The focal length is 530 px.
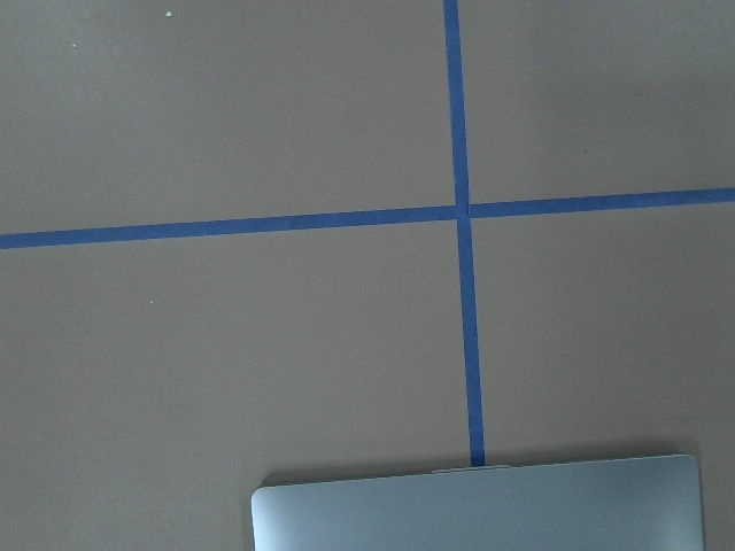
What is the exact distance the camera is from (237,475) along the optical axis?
14.62 inches

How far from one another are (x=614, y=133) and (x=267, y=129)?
0.777 ft

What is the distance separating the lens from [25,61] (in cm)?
36.9

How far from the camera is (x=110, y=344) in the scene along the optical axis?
0.371 metres

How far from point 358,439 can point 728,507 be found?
0.260m

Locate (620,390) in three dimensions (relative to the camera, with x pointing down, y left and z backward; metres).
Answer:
(0.077, -0.173, -0.366)

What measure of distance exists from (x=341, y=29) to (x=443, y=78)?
77mm

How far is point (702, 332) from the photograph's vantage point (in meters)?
0.364

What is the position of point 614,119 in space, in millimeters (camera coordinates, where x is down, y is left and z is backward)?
(-108, -167, -362)

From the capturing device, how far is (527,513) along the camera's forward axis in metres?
0.362

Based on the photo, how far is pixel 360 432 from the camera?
36.9cm

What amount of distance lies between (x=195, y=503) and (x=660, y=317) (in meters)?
0.345

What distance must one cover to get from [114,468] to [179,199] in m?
0.194

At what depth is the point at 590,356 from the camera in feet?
1.199

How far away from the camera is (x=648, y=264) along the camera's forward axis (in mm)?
364

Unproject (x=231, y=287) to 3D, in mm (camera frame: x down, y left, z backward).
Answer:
(6, 94, -369)

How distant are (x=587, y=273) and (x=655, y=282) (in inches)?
1.83

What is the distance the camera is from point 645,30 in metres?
0.360
